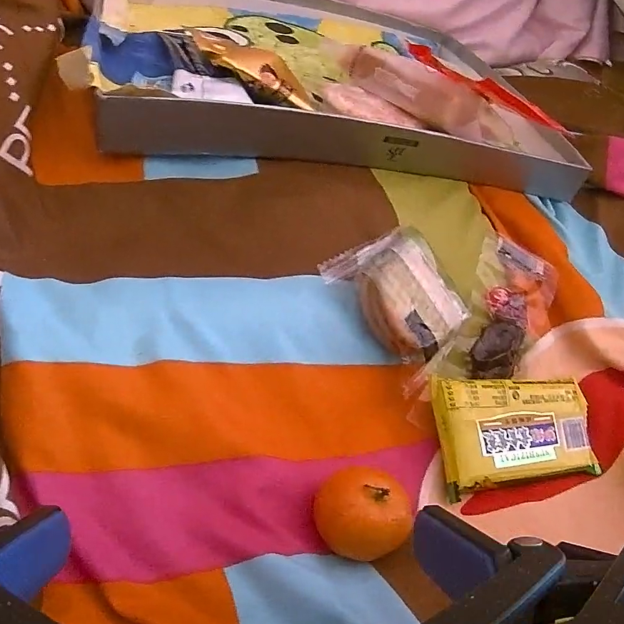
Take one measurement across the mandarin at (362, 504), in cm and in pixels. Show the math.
Physical size ≈ 3.4 cm
Opposite edges: (362, 467), (362, 562)
Size in pixels = 562 - 467 = 95 px
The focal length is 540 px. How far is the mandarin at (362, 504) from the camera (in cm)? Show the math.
Depth = focal length × physical size / size in pixels = 540 × 3.4 / 95 = 19.3 cm
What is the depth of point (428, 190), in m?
0.291
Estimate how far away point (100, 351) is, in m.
0.195
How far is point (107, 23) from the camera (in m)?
0.309
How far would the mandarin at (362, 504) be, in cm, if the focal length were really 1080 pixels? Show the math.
Depth = focal length × physical size / size in pixels = 1080 × 3.4 / 95 = 38.7 cm
